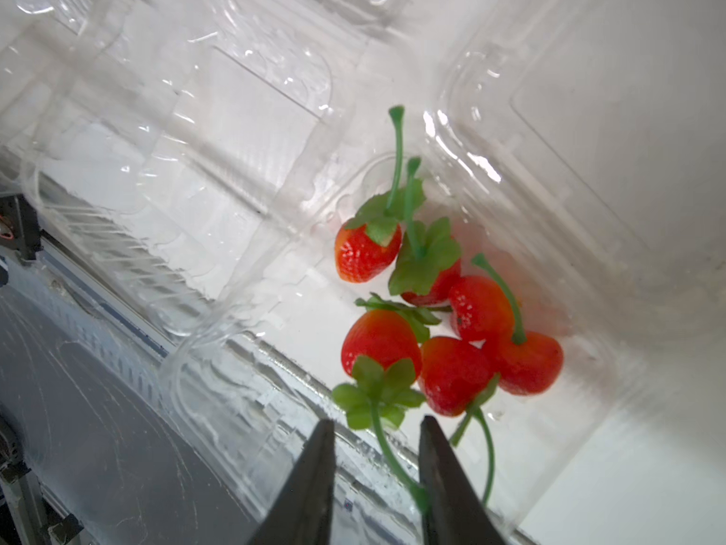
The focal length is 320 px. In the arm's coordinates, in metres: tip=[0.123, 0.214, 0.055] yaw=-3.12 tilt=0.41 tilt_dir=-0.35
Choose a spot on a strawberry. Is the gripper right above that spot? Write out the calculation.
Strawberry: at (456, 375)
Where the gripper would land: (411, 345)
Error right in the image ≈ 0.022 m
Error up in the image ≈ 0.013 m (as if seen from straight overhead; perspective puts the point's pixel below the landing spot)
Image right, in the arm's axes = (cos(yaw), sin(yaw)) = (cos(-3.12), sin(-3.12)) = (-1.000, -0.022)
Image up, in the arm's axes = (-sin(yaw), cos(yaw)) = (0.022, -1.000)
Move = error right · image right + error up · image up = 0.022 · (-1.000, -0.022) + 0.013 · (0.022, -1.000) = (-0.022, -0.013) m
New position = tip + move = (0.123, 0.214) + (-0.022, -0.013) = (0.101, 0.201) m
Distance to move = √((-0.022)² + (-0.013)²) = 0.026 m
Lined up (within 0.02 m)? 0.026 ≥ 0.02, so no
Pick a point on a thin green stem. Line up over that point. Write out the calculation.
Thin green stem: at (519, 337)
Where the gripper would land: (411, 345)
Error right in the image ≈ 0.040 m
Error up in the image ≈ 0.021 m
Image right, in the arm's axes = (cos(yaw), sin(yaw)) = (cos(-3.12), sin(-3.12)) = (-1.000, -0.022)
Image up, in the arm's axes = (-sin(yaw), cos(yaw)) = (0.022, -1.000)
Move = error right · image right + error up · image up = 0.040 · (-1.000, -0.022) + 0.021 · (0.022, -1.000) = (-0.040, -0.022) m
New position = tip + move = (0.123, 0.214) + (-0.040, -0.022) = (0.083, 0.192) m
Distance to move = √((-0.040)² + (-0.022)²) = 0.046 m
Lined up before moving (within 0.02 m)? 0.046 ≥ 0.02, so no
